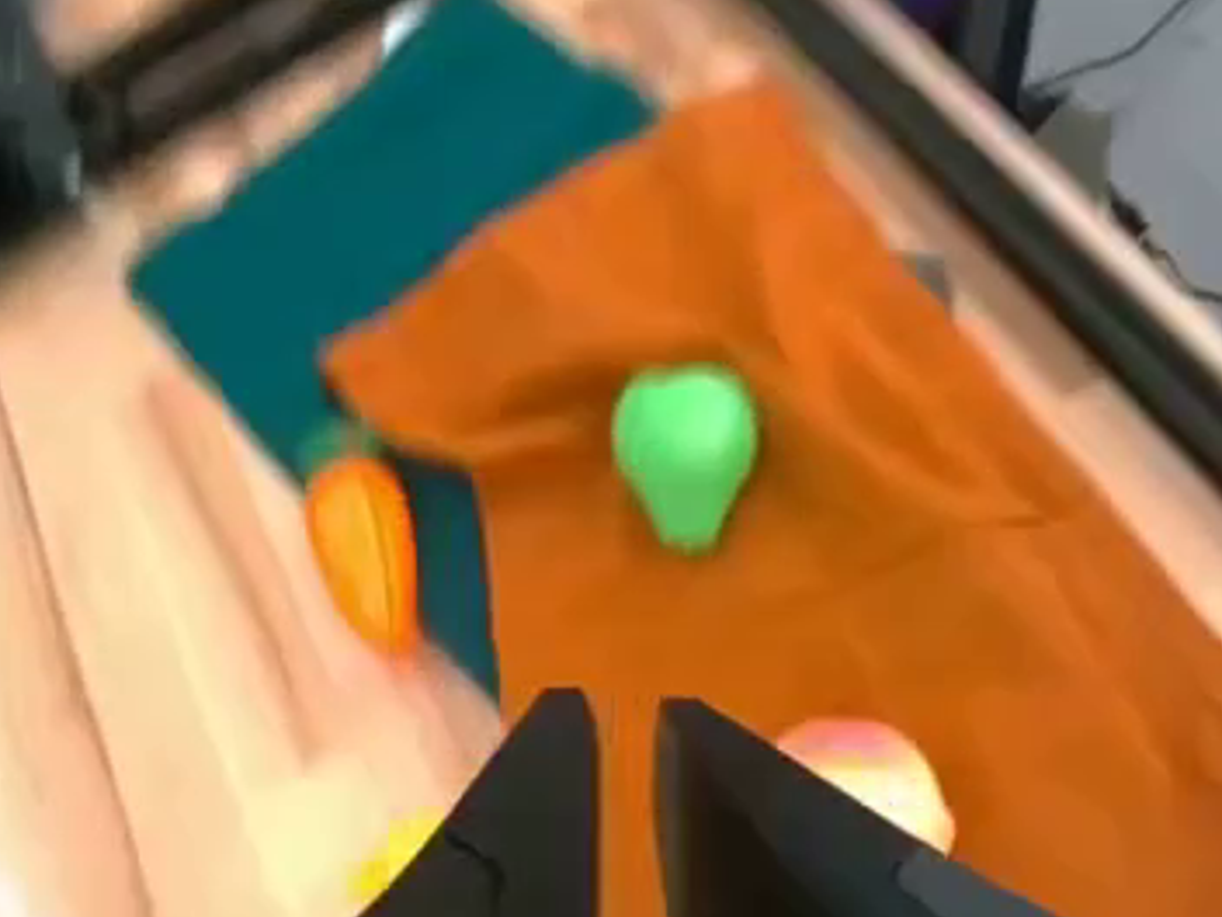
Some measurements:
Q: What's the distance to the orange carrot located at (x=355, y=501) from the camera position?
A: 41 cm
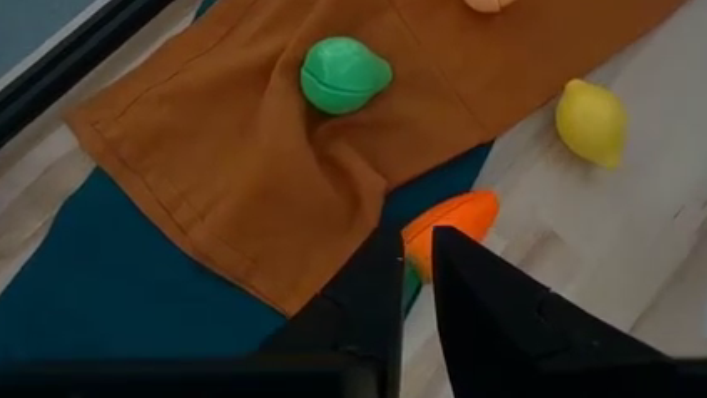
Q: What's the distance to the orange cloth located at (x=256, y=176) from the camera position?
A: 34 cm
